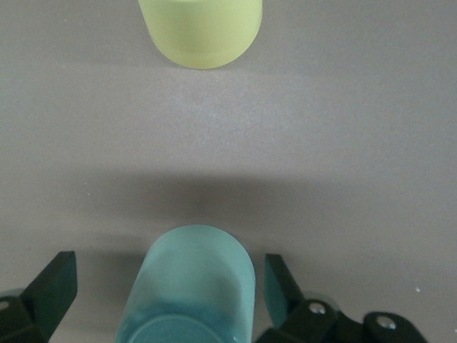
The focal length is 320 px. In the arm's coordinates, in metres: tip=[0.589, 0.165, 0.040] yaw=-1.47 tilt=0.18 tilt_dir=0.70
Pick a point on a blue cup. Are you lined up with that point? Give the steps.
Blue cup: pixel (193, 289)
Where the gripper would land: (173, 262)
Offset right in the picture ≈ 0.013 m
Offset up in the picture ≈ -0.002 m
Picture right, in the arm's axes = (cos(yaw), sin(yaw)) = (cos(-1.47), sin(-1.47)) = (0.101, -0.995)
Picture up, in the arm's axes = (-sin(yaw), cos(yaw)) = (0.995, 0.101)
Move = offset right · picture right + offset up · picture up = 0.013 · (0.101, -0.995) + (-0.002) · (0.995, 0.101) = (-0.001, -0.013) m
Goal = tip + move = (0.589, 0.165) + (-0.001, -0.013) = (0.588, 0.152) m
Distance to move = √((-0.001)² + (-0.013)²) = 0.013 m
Lined up (within 0.02 m)? 0.013 < 0.02, so yes
